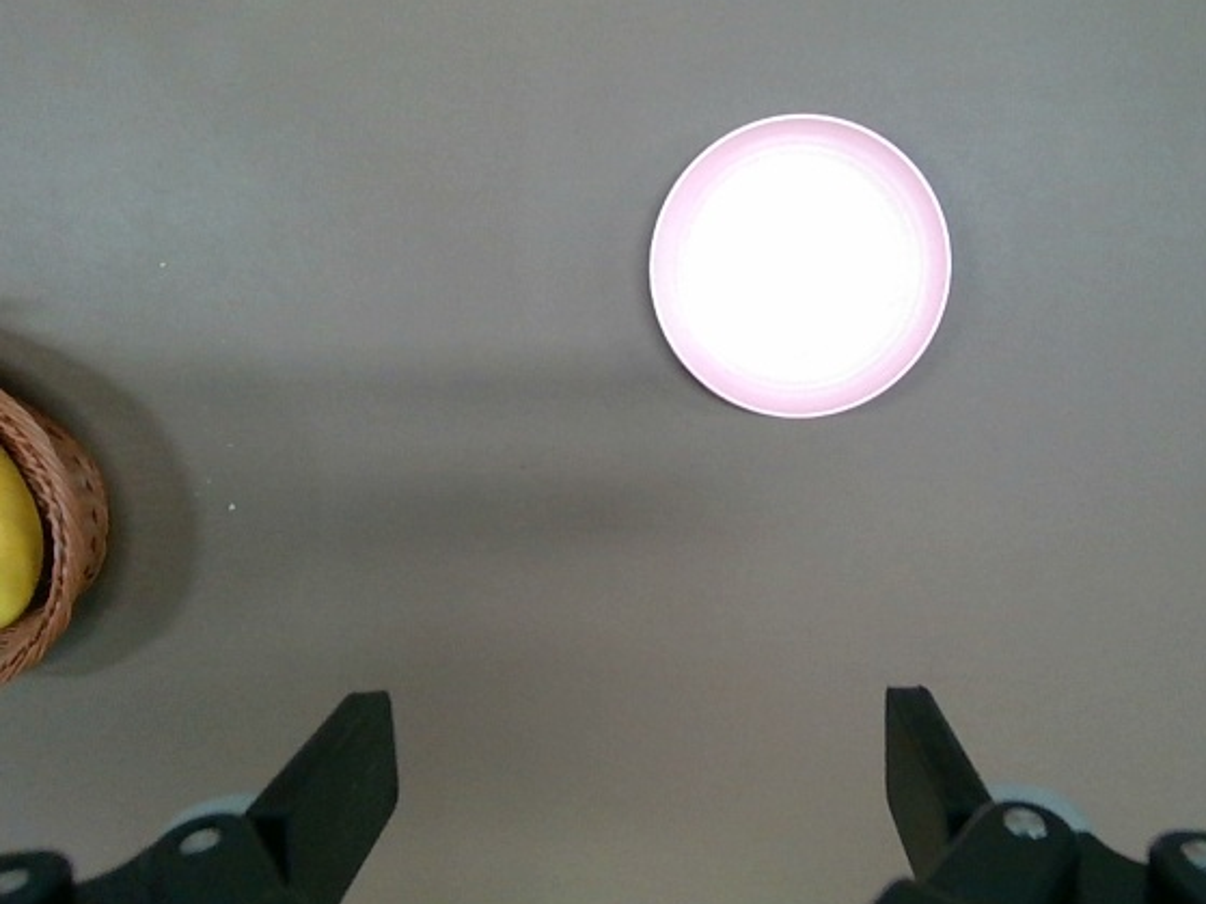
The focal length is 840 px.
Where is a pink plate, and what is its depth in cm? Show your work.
Location: (803, 236)
Edge pixels: (693, 373), (908, 158)
Span in pixels = sqrt((908 - 693)^2 + (373 - 158)^2) = 304 px
True span: about 20.1 cm
Distance = focal length * true span / span in pixels = 840 * 20.1 / 304 = 55.5 cm
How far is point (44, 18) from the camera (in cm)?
56.2
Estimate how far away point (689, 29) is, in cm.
55.1
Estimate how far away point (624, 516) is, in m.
0.603
